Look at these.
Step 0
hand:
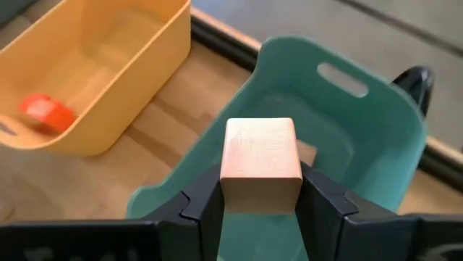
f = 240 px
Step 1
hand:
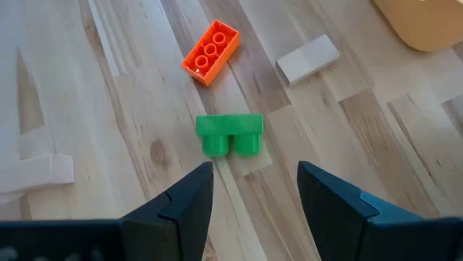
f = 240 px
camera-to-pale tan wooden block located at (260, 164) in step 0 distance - 8.8 centimetres
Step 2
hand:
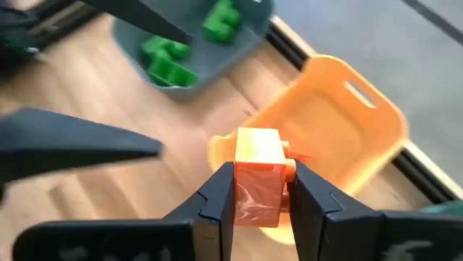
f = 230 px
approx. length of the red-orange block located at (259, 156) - 4.4 centimetres
